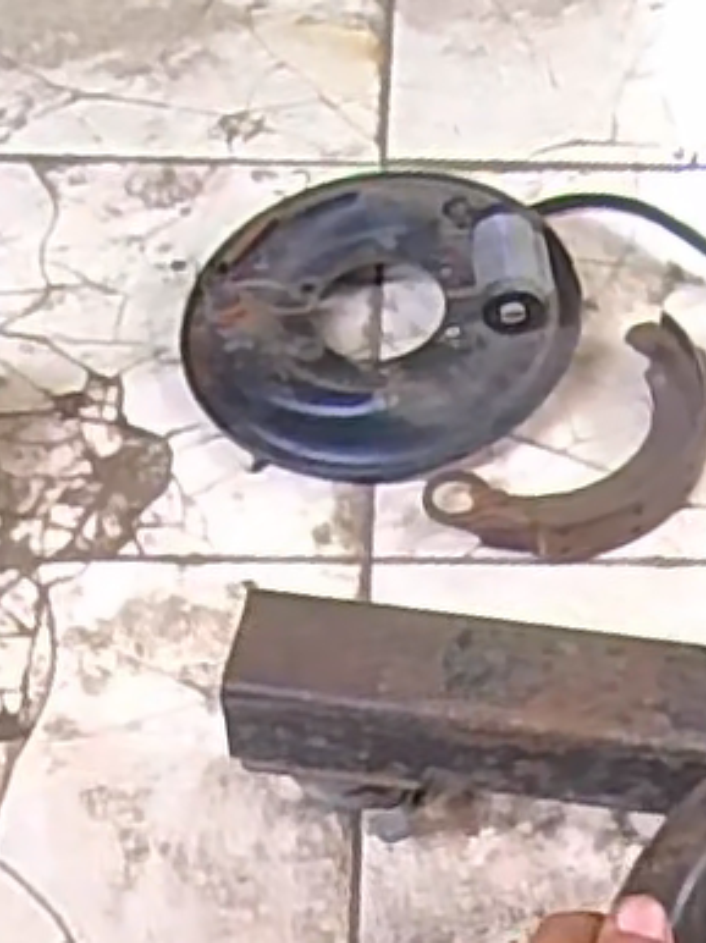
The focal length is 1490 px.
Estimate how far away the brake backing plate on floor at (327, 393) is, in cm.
103.2
